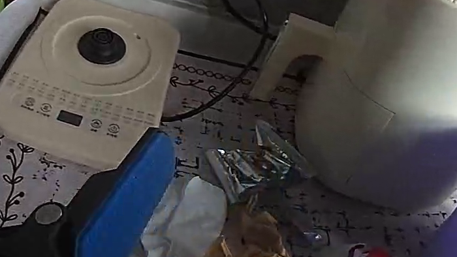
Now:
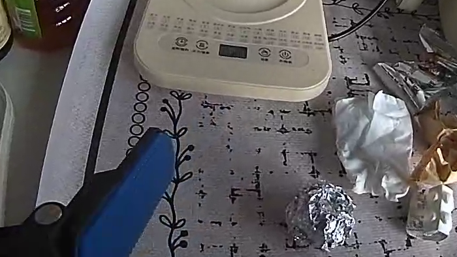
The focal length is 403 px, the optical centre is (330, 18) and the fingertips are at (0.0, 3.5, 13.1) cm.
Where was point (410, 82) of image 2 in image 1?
[231, 172]
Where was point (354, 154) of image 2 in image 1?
[158, 230]
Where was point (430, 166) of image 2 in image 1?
out of view
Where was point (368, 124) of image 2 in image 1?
[177, 206]
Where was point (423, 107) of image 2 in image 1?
[238, 199]
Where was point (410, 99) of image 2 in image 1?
[231, 188]
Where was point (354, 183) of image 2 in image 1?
out of view
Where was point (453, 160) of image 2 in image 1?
[246, 256]
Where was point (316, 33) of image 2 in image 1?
[150, 113]
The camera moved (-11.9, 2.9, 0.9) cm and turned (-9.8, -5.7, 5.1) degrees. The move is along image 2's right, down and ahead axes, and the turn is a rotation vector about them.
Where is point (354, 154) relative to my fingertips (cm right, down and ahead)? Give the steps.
In image 1: (158, 230)
Lens distortion: too large to triangulate
Estimated depth ≈ 30.0 cm
Right of the camera ≈ 1.8 cm
Down from the camera ≈ 10.6 cm
Offset = (right, down, depth) - fingertips = (1.8, 10.6, 30.0) - (0.0, 3.5, 13.1) = (1.8, 7.1, 16.9) cm
Is that point where the fingertips would close? no
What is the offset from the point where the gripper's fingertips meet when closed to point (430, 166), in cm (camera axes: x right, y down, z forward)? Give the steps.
In image 1: out of view, so can't triangulate
Estimated depth ≈ 28.1 cm
Right of the camera ≈ 7.5 cm
Down from the camera ≈ 11.1 cm
Offset = (right, down, depth) - fingertips = (7.5, 11.1, 28.1) - (0.0, 3.5, 13.1) = (7.5, 7.6, 15.0) cm
Is that point where the fingertips would close? no
